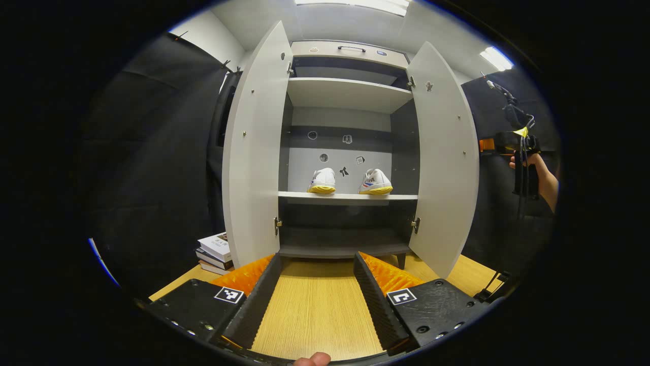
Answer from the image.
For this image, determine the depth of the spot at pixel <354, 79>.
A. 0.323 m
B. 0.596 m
B. 0.596 m
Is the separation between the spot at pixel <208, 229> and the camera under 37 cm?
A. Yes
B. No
B. No
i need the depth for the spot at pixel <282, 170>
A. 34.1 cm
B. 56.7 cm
B. 56.7 cm
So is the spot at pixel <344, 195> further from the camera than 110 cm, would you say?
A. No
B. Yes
A. No
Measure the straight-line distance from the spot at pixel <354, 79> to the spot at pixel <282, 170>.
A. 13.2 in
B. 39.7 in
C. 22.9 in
C. 22.9 in
